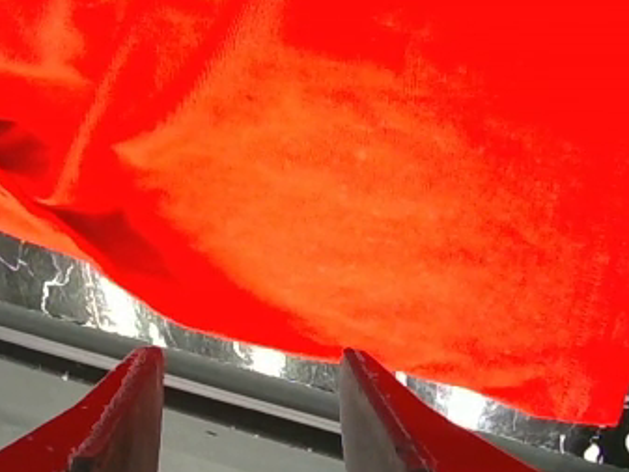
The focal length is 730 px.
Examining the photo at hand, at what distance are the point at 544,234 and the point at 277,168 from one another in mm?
90

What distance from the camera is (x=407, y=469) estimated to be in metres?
0.086

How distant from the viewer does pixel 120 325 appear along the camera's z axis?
1.096 feet

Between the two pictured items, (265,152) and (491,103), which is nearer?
(491,103)

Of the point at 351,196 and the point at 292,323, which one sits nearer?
the point at 351,196

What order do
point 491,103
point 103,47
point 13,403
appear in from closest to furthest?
point 491,103 → point 103,47 → point 13,403

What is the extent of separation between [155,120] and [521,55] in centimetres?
11.8

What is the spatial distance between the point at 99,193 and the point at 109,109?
0.040 metres

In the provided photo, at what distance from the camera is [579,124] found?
8.49 inches

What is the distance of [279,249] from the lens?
27.6 cm

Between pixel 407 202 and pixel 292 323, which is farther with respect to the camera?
pixel 292 323

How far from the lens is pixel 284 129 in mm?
244

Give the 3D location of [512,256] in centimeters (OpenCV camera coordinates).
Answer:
(6.5, 0.7, 24.8)

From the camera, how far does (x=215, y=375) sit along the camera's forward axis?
33.8 centimetres

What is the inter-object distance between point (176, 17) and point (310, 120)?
53mm

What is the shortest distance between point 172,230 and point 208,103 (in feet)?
0.220

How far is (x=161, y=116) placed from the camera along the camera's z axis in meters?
0.246

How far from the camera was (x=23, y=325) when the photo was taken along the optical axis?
36.3cm

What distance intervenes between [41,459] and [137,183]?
7.90 inches

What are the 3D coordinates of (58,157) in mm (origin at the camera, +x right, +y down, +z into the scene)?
(-97, -30, 272)

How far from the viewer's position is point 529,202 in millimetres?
234

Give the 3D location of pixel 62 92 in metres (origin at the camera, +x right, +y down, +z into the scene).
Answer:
(-0.091, -0.052, 0.260)

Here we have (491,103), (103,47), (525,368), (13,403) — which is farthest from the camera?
(13,403)
